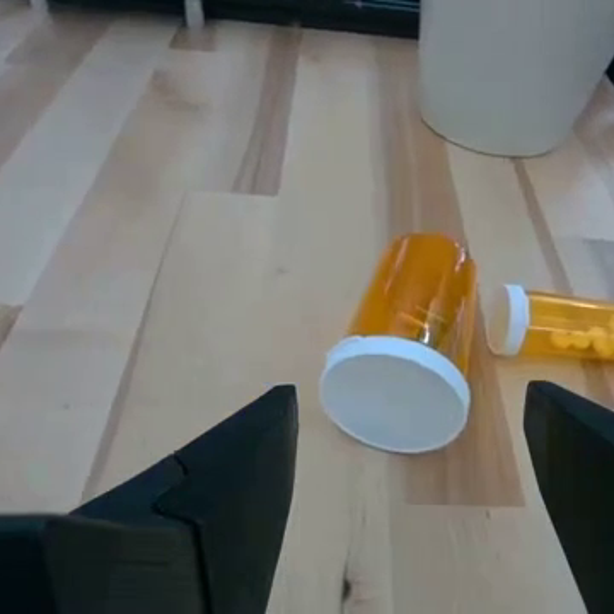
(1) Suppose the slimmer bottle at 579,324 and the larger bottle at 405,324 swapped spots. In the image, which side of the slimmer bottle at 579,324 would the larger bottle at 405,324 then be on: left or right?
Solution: right
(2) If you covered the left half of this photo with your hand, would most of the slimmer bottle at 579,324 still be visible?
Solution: yes
